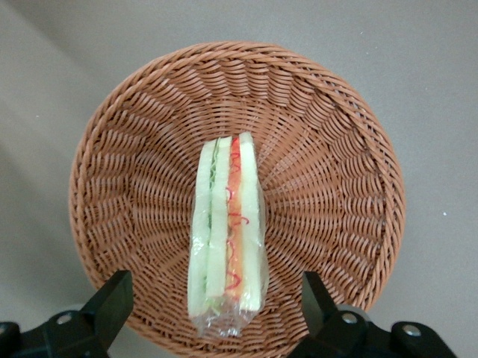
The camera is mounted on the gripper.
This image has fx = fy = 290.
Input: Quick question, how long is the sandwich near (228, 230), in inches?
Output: It's 6.2 in long.
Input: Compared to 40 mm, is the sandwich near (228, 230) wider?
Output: Yep.
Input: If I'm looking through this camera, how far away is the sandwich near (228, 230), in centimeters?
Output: I'd say 20.7 cm.
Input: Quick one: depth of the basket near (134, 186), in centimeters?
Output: The camera is 29.9 cm from the basket near (134, 186).
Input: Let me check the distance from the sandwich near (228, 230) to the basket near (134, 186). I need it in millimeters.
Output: Somewhere around 140 mm.
